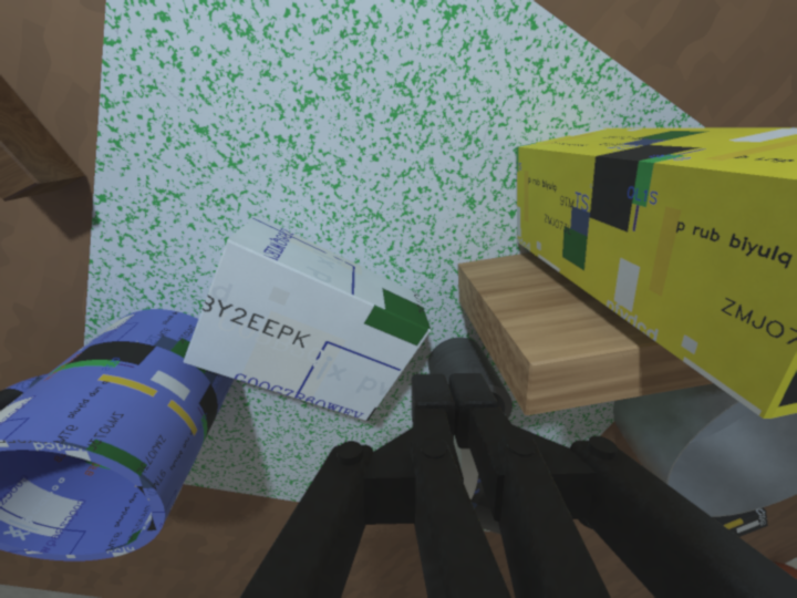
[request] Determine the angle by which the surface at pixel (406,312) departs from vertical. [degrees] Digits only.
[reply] 1
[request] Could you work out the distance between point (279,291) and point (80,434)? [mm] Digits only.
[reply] 82
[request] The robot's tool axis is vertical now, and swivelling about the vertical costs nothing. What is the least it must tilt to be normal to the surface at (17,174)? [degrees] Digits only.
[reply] 1
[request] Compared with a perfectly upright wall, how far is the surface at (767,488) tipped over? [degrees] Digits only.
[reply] 3
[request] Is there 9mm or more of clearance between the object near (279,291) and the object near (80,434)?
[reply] No.
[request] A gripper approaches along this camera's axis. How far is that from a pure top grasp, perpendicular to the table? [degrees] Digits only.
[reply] 28
